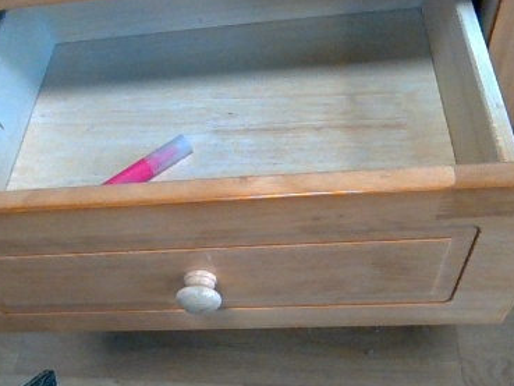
[request] To group a napkin with the open drawer @ (x=340, y=269), which side of the photo, right or left, should it be placed on?
[reply] Right.
[request] Gust hitting the pink marker @ (x=148, y=163) on its centre-facing side: would it move right or left in the photo?
[reply] Left.
